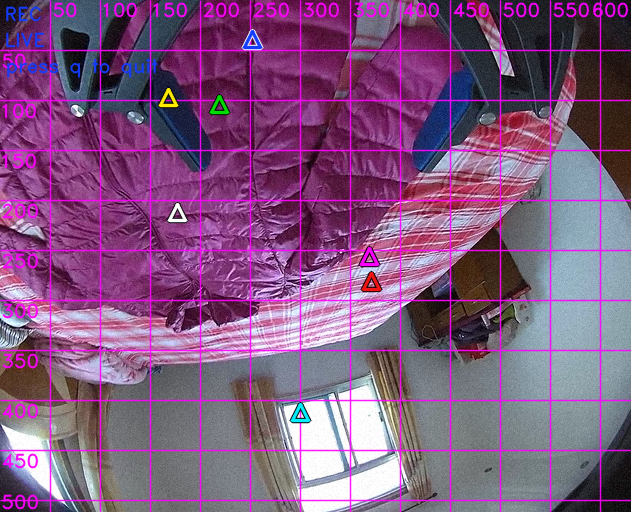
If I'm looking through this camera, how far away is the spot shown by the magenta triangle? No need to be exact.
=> 51 cm.
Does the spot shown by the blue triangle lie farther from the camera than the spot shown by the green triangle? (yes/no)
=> No.
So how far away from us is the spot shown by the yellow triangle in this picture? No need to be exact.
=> 6 cm.
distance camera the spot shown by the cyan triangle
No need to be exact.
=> 183 cm.
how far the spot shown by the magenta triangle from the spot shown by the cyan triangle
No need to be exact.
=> 205 cm.
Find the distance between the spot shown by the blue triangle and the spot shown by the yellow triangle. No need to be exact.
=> 12 cm.
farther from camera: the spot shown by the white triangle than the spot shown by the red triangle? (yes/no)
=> No.
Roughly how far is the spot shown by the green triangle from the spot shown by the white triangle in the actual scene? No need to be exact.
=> 14 cm.
